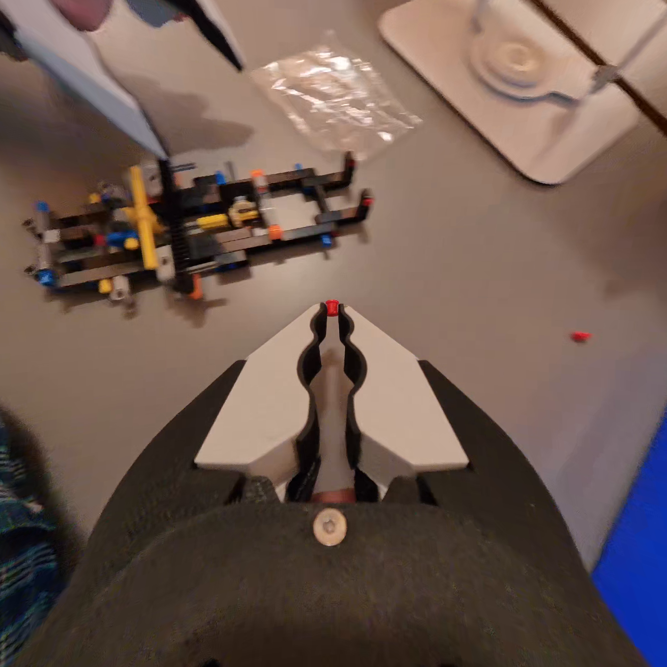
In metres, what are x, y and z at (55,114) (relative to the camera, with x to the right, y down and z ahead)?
(-0.198, -0.156, 0.199)

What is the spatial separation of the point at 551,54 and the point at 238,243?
0.365 metres

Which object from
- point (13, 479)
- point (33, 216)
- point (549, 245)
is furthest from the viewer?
point (549, 245)

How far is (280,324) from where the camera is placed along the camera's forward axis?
182mm

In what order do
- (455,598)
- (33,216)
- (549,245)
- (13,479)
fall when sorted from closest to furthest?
(455,598), (13,479), (33,216), (549,245)

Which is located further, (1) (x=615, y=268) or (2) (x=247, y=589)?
(1) (x=615, y=268)

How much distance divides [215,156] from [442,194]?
0.177 m

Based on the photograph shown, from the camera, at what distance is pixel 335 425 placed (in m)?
0.170

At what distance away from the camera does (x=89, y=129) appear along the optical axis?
0.654 ft

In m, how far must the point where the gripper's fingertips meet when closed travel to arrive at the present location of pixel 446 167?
0.173

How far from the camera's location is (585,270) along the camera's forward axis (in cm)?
22.2

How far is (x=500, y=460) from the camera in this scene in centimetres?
6.5

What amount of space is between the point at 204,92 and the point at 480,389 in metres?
0.304

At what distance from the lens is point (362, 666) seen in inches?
1.43

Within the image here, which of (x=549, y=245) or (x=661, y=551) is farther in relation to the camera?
(x=549, y=245)

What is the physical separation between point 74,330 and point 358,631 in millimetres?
206

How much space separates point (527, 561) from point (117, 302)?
0.216 m

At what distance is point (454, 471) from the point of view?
63mm

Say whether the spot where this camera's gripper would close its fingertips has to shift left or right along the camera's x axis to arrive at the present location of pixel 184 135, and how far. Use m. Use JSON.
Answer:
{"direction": "left", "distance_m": 0.111}

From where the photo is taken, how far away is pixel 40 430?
151mm

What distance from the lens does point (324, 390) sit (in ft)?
0.574

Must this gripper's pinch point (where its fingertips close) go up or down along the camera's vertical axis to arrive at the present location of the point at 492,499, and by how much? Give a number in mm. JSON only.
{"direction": "down", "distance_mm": 49}

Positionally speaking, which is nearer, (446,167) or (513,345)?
(513,345)

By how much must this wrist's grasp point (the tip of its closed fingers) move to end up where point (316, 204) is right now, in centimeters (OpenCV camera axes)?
(-1.3, -8.1, 5.5)

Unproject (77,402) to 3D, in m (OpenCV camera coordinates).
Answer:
(-0.143, 0.039, 0.156)

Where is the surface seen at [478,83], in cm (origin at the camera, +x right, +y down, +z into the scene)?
(13.2, -22.9, 25.6)

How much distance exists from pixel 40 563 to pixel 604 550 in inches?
11.76
